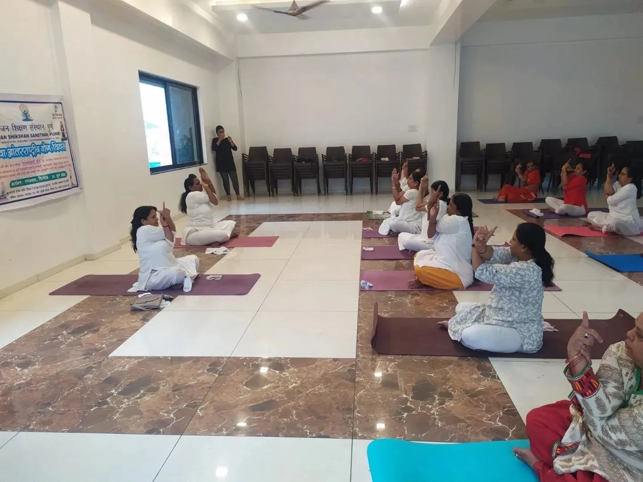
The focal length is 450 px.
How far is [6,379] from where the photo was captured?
254cm

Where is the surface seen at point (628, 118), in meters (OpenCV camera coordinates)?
(6.16, -2.45, 8.96)

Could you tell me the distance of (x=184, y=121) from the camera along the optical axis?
26.3ft

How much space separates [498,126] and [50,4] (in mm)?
7994

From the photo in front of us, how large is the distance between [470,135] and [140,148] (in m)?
6.53

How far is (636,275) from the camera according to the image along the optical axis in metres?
3.85

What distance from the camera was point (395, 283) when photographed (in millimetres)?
3838

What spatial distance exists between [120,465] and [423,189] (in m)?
3.71

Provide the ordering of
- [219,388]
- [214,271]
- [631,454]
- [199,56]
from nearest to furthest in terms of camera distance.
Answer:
[631,454] → [219,388] → [214,271] → [199,56]

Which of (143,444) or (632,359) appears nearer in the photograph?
(632,359)

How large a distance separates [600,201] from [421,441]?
7.25 metres

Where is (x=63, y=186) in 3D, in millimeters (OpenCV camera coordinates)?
(-2601, -547, 4512)

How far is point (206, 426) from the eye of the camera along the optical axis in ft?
6.80

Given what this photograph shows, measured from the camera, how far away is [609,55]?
875cm

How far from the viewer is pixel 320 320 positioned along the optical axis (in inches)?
124

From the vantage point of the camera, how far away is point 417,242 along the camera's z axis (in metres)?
4.63

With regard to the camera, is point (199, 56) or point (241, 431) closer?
point (241, 431)

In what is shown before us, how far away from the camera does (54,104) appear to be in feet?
14.5

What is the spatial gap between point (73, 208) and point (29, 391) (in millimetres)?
2768

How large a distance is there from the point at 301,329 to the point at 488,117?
782 centimetres

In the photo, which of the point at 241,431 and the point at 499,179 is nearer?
the point at 241,431

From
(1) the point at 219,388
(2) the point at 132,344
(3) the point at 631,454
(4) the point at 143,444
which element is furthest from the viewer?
(2) the point at 132,344

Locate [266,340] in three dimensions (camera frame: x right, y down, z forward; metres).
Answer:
(-0.36, 0.64, 2.88)
